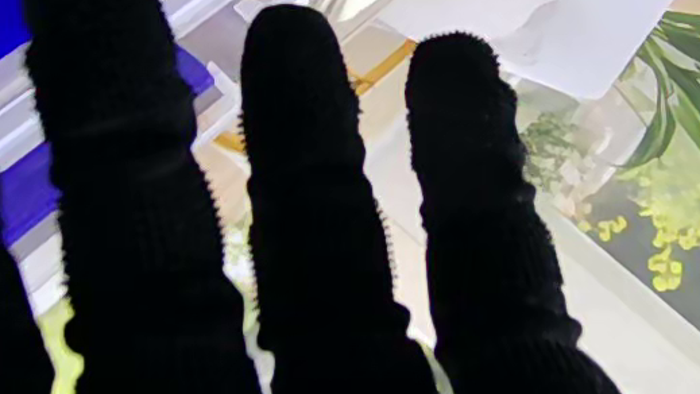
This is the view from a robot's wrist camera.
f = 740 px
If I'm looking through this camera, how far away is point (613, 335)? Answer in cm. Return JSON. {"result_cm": 50.8}
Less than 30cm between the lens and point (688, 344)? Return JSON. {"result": false}
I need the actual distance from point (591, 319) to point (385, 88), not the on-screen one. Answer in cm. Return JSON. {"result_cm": 21.7}
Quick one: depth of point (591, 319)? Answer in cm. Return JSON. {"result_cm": 51.0}
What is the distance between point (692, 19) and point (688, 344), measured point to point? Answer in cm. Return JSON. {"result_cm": 28.8}
